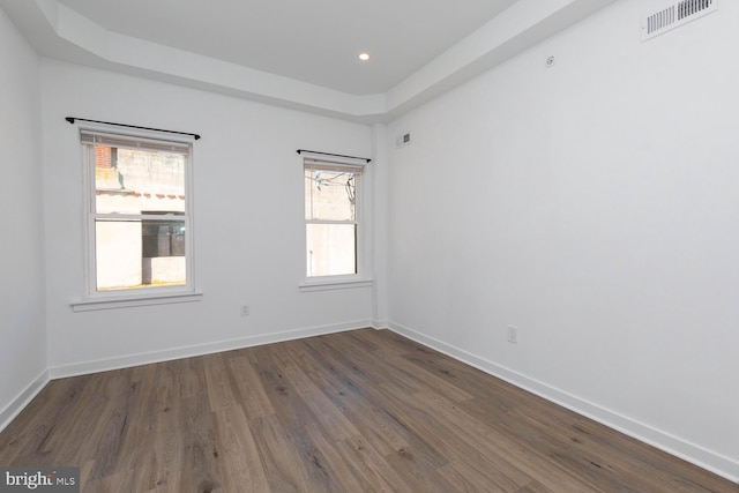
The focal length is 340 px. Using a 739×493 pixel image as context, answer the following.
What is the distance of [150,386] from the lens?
8.69 feet

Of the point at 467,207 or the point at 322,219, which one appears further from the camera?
the point at 322,219

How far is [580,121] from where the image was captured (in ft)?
7.36

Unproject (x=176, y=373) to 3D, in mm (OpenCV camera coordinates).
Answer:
(-1666, 1094, 2891)

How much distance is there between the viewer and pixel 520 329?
2.66 meters

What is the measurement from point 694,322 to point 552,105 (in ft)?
5.25

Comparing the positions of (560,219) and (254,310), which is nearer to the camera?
(560,219)

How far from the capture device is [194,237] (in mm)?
3303

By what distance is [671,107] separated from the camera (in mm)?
1840

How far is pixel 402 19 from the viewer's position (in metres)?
2.61

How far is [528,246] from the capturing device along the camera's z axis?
2.58 metres

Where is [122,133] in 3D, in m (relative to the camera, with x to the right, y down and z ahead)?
(-2.18, -1.00, 2.97)

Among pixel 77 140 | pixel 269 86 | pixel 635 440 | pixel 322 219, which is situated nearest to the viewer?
pixel 635 440

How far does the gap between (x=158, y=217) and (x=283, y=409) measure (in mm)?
2185

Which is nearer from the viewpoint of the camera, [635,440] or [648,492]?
[648,492]

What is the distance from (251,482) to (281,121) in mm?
3326

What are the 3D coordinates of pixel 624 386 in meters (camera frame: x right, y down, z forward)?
(1.55, 0.85, 2.05)

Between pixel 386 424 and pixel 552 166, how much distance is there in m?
2.10

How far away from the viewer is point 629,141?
2002mm

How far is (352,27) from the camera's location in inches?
106

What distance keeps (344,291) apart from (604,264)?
9.10ft

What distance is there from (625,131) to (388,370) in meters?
2.45

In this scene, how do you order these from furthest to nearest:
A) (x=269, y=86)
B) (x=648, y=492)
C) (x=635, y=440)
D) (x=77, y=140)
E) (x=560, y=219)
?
(x=269, y=86) → (x=77, y=140) → (x=560, y=219) → (x=635, y=440) → (x=648, y=492)
